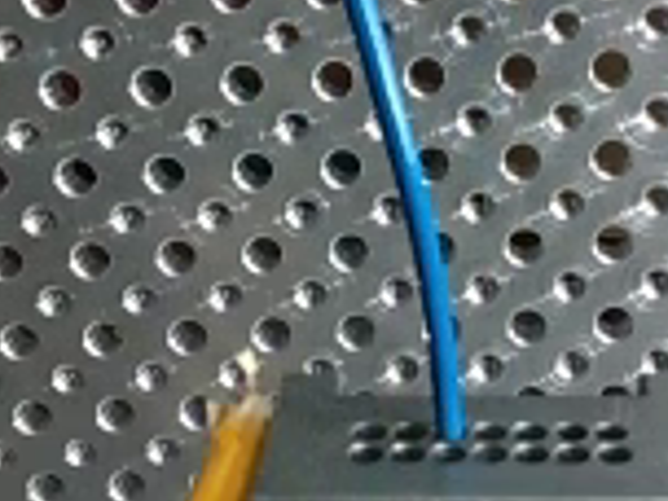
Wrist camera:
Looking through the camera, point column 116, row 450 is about 33.0 cm away.
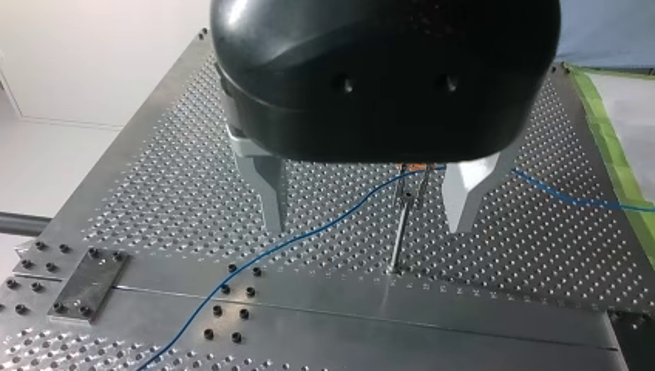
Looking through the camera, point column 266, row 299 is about 54.5 cm away.
